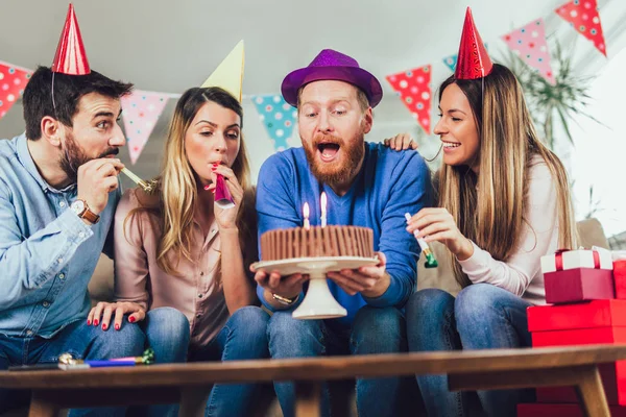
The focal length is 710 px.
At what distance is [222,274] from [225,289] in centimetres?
4

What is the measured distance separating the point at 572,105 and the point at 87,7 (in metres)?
2.86

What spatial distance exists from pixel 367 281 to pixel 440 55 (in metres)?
3.29

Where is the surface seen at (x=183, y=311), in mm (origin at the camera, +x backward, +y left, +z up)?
(-2068, 380, -301)

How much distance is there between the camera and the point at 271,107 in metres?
2.75

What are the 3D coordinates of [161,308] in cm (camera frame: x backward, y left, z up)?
(-188, 40, -26)

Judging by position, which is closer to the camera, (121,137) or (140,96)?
(121,137)

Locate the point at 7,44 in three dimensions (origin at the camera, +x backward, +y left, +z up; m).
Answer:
(-4.17, 1.80, 0.97)

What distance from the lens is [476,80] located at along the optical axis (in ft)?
6.79

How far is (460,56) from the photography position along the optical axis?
6.88 feet

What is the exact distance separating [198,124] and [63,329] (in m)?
0.73

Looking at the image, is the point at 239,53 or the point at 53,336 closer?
the point at 53,336

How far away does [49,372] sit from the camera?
1.01 metres

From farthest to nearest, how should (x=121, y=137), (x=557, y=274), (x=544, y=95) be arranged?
(x=544, y=95), (x=121, y=137), (x=557, y=274)

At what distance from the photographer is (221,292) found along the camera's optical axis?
2100mm

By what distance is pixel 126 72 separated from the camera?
439cm

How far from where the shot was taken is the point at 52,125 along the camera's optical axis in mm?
2025

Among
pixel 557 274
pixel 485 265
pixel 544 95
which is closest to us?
pixel 557 274

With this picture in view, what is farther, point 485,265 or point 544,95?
point 544,95

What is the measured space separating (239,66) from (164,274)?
0.71 meters

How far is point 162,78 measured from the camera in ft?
14.7

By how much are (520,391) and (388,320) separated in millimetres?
339

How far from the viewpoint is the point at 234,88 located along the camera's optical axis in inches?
89.0
